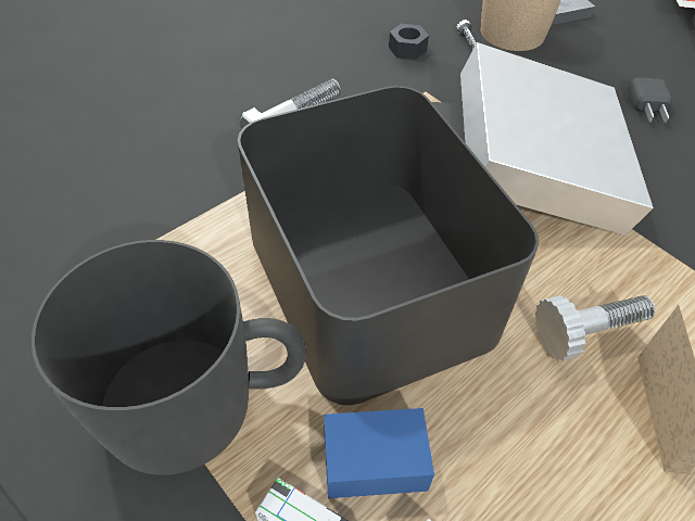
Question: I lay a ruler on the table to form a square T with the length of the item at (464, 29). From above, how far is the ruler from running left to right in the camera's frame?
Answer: 12 deg

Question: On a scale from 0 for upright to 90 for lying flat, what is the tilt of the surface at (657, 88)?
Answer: 89 deg

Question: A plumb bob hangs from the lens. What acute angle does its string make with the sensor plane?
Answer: 51 deg

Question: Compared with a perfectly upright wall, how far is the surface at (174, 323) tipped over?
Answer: 5 deg

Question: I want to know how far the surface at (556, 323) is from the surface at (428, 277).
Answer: 3.6 inches

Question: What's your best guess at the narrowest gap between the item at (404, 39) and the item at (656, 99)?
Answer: 7.3 inches

